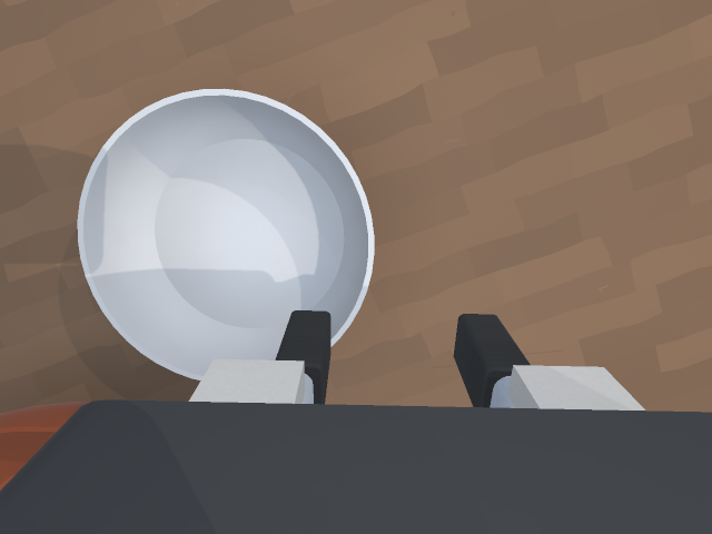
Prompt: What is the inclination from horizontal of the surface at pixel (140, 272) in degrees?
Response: 62

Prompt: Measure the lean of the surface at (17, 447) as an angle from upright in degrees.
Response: 53

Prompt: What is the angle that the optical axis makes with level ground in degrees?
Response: 80

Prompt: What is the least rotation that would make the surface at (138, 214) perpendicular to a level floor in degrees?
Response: 31

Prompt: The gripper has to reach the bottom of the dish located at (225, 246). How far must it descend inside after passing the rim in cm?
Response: 3.1

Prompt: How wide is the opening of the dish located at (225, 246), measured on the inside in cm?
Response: 10.3

